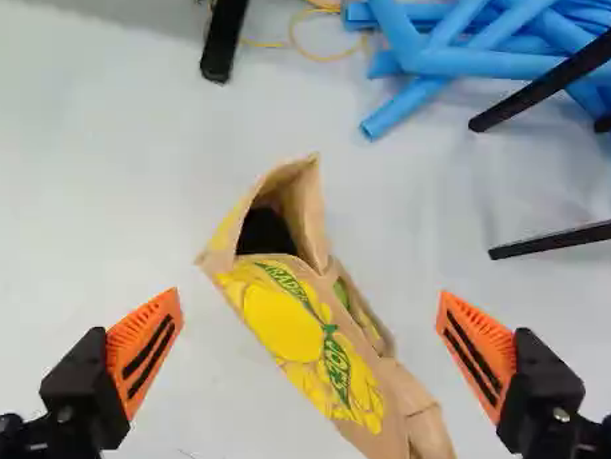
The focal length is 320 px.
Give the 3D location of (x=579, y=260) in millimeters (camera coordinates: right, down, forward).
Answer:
(758, 87, 859)

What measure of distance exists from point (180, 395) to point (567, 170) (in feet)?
3.821

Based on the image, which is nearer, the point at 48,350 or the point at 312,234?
the point at 312,234

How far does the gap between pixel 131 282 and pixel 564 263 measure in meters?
1.082

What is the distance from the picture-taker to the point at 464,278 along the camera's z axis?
2.587ft

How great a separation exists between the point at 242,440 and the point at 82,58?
35.83 inches

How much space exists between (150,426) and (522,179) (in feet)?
3.530

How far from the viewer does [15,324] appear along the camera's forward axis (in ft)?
2.005

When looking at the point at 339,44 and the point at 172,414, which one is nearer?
the point at 172,414

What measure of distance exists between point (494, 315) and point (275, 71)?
2.698 ft

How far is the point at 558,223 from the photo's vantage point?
2.848 feet

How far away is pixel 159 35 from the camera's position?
771 millimetres

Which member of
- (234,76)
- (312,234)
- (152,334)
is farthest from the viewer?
(234,76)

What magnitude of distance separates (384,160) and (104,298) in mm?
705

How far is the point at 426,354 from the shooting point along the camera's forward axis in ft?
2.405

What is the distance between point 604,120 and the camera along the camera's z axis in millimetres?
931

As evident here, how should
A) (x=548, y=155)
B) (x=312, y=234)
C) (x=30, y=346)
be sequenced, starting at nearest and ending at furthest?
1. (x=312, y=234)
2. (x=30, y=346)
3. (x=548, y=155)

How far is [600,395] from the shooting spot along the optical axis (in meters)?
0.793

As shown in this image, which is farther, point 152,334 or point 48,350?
point 48,350

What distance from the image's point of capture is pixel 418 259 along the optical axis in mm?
775

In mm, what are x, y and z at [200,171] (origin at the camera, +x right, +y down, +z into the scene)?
(-238, -131, 728)

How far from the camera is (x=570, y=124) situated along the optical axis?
3.095 ft

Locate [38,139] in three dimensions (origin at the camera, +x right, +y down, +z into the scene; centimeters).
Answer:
(-57.3, -19.3, 68.3)
